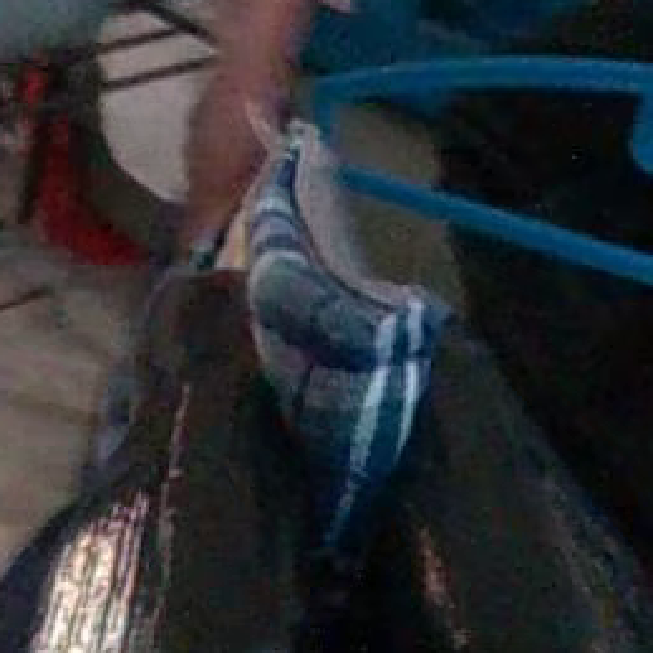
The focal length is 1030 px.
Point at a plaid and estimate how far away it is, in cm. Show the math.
Position in the image: (344, 339)
Endpoints: (261, 358), (433, 297)
Span in pixels = sqrt((433 - 261)^2 + (358 - 297)^2) = 182 px
Real span: about 1.3 cm
Depth = focal length * real span / span in pixels = 1030 * 1.3 / 182 = 7.4 cm
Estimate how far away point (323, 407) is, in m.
0.068
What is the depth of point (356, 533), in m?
0.067
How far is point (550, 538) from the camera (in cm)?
6.2
